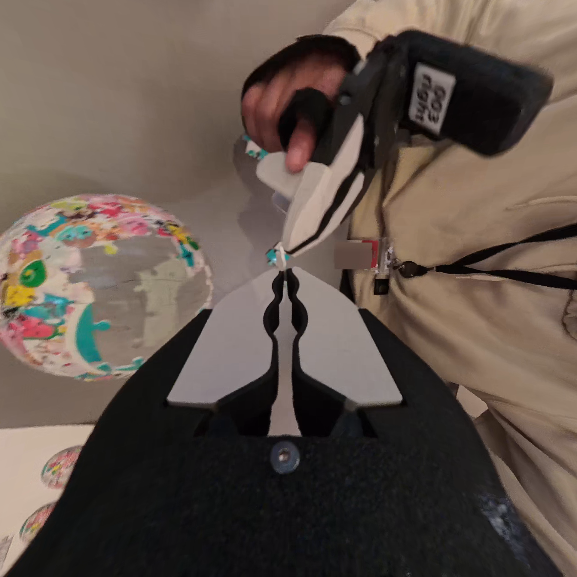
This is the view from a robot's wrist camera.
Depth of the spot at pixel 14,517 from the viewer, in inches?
~8.8 inches

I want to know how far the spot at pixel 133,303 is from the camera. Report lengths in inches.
~5.4 inches

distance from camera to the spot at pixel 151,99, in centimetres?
~22.2 centimetres

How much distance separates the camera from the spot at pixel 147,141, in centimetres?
~22.6 centimetres

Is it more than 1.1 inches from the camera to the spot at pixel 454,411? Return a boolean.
true

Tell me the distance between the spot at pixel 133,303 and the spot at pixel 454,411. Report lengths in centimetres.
~15.2 centimetres

